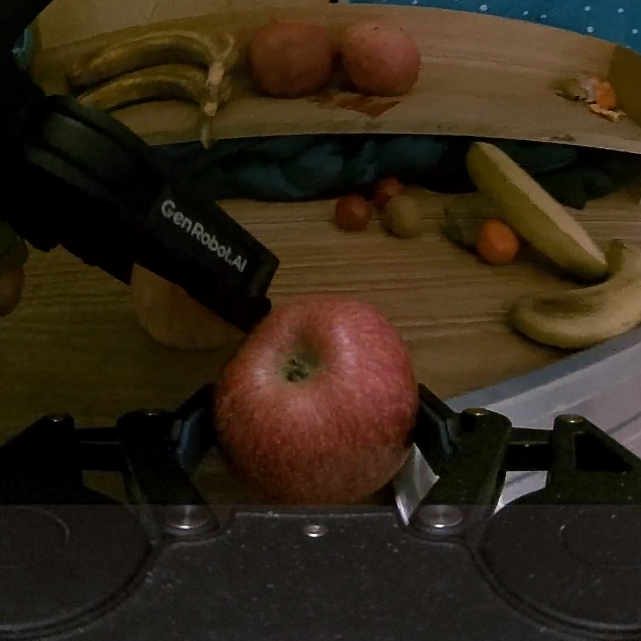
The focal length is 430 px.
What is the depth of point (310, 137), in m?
0.306
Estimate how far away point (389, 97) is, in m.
0.313
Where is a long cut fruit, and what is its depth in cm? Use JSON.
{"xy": [534, 209], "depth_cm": 23.8}
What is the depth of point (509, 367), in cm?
21.0
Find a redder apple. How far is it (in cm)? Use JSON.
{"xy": [315, 404], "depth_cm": 10.2}
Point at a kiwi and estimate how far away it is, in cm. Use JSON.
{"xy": [403, 214], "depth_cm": 28.1}
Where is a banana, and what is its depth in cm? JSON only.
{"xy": [586, 304], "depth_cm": 20.2}
